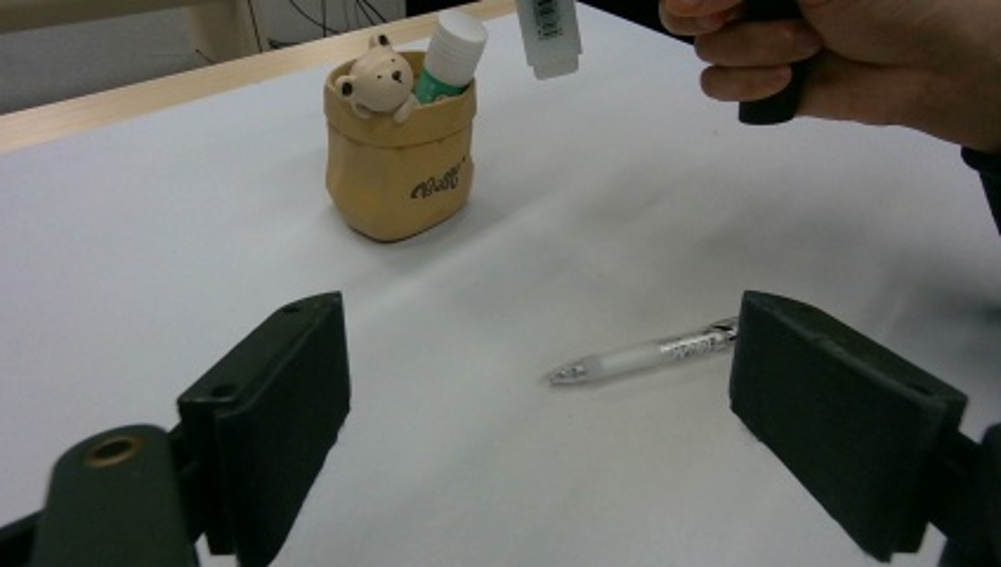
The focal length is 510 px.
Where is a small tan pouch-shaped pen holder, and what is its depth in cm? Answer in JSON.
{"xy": [397, 164], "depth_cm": 25.4}
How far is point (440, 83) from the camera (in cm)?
25.6
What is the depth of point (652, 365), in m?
0.239
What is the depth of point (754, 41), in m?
0.209
